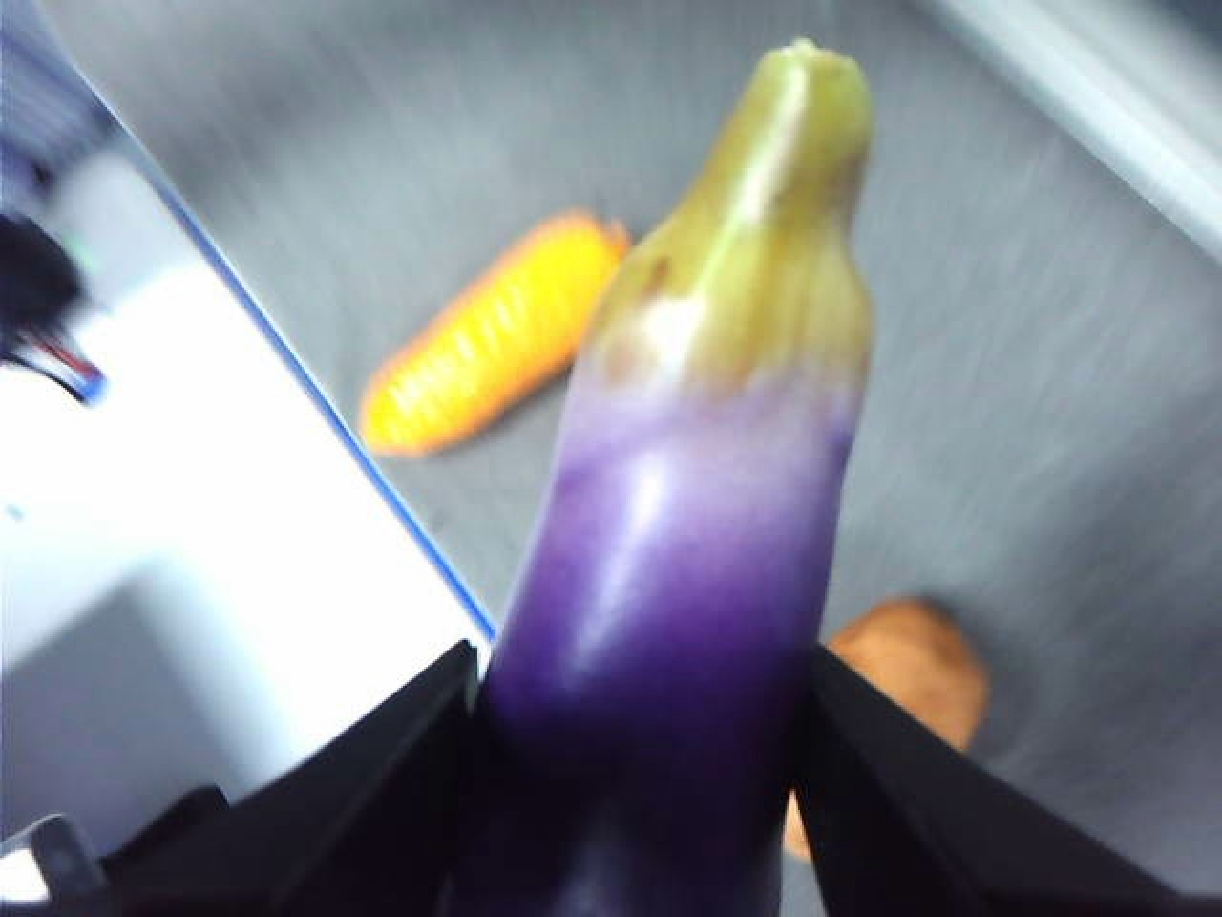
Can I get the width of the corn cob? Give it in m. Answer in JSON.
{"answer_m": 0.051}
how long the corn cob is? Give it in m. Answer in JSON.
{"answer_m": 0.142}
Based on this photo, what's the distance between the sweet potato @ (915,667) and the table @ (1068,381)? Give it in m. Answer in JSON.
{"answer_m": 0.130}
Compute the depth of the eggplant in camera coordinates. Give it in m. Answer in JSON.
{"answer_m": 0.093}
